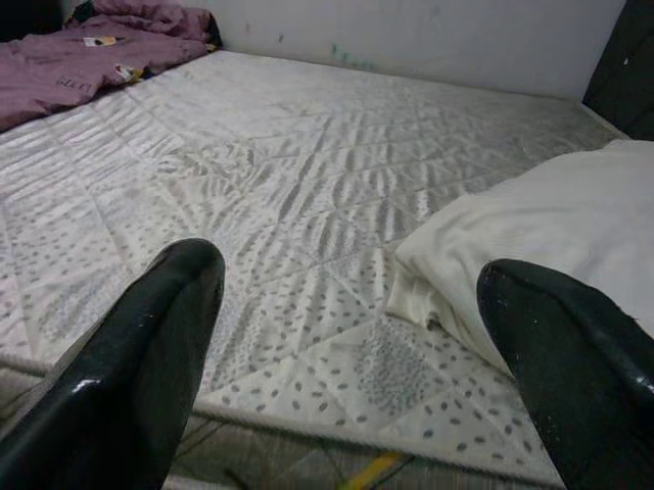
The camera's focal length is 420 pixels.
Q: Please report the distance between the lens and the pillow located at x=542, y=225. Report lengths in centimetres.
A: 35.7cm
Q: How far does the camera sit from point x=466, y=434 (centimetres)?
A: 33.3cm
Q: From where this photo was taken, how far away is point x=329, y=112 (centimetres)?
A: 98.3cm
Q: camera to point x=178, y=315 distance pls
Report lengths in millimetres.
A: 73mm
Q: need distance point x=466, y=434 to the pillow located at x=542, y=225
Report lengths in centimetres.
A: 18.7cm
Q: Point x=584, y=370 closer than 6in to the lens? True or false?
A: True
